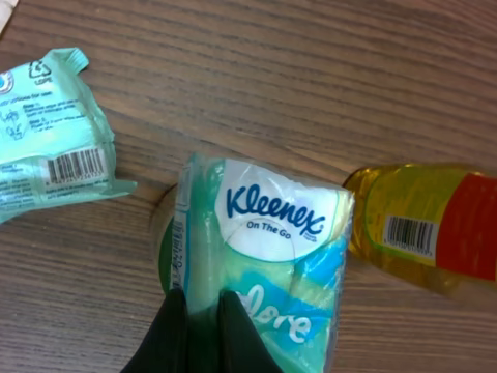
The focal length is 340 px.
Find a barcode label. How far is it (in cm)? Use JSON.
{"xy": [409, 233], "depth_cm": 15.8}
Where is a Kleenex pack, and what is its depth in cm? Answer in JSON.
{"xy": [260, 227], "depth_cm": 9.8}
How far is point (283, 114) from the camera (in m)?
0.20
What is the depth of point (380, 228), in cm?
17.6
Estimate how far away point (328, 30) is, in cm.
21.0
